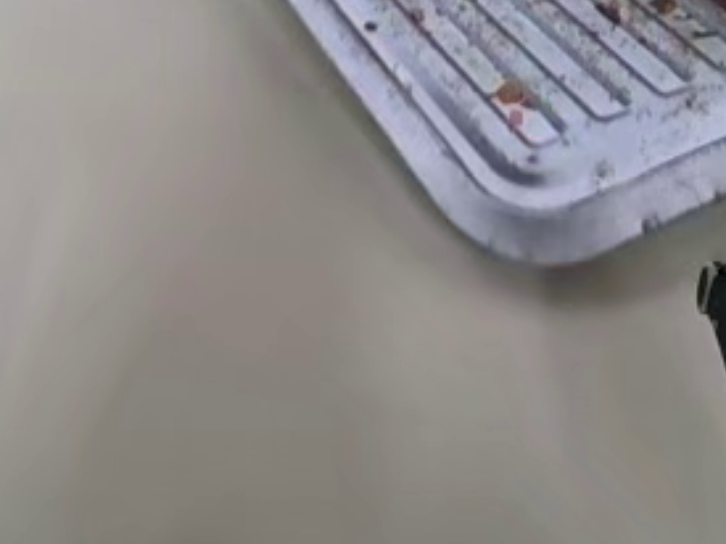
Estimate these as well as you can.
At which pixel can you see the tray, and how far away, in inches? (584, 223), 5.6 inches
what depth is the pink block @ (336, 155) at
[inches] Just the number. No pink block in view.
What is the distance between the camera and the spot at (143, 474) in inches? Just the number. 4.7
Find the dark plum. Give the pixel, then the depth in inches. Dark plum not visible.
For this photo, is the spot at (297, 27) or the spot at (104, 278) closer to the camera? spot at (104, 278)
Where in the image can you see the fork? Can't see any fork.
